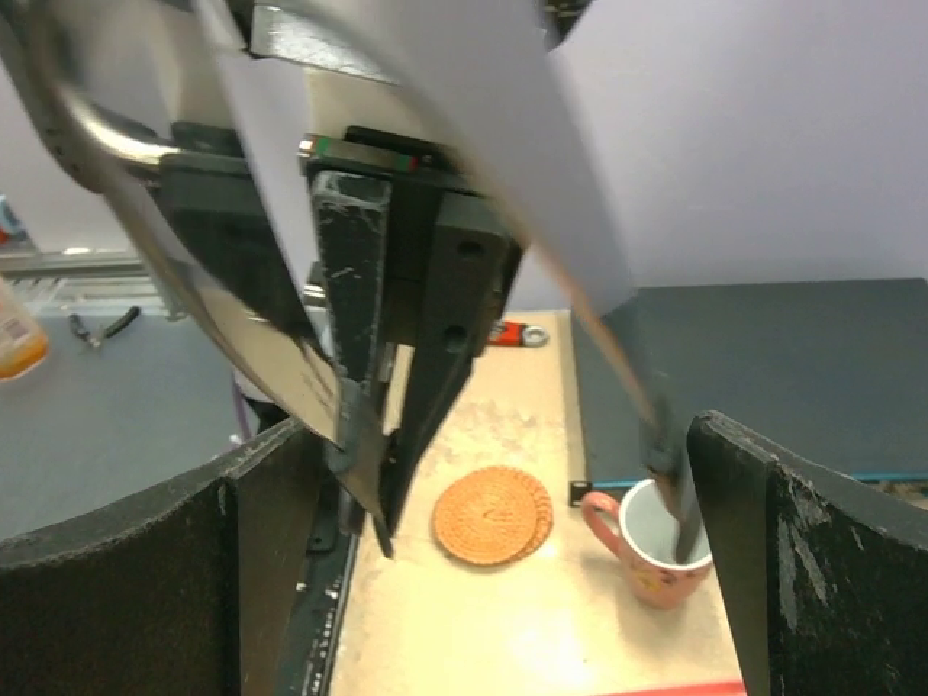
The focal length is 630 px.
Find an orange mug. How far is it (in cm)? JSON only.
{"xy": [661, 580], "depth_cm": 48.0}
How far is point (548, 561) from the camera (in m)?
0.579
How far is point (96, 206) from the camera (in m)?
0.932
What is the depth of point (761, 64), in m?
0.655
